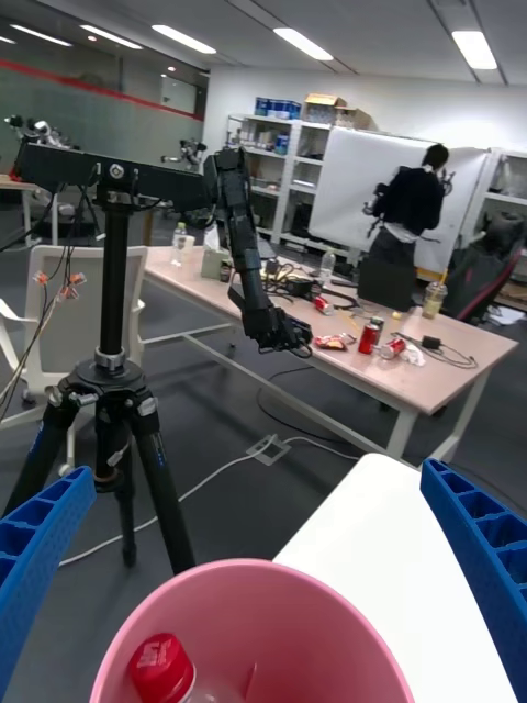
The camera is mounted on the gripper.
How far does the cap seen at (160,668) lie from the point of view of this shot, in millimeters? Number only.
235
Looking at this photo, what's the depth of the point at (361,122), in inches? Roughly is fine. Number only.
254
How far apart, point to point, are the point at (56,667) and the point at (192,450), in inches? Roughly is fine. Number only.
40
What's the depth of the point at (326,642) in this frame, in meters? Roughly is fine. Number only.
0.28
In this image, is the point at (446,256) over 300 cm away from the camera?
yes
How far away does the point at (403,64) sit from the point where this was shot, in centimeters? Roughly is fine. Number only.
564
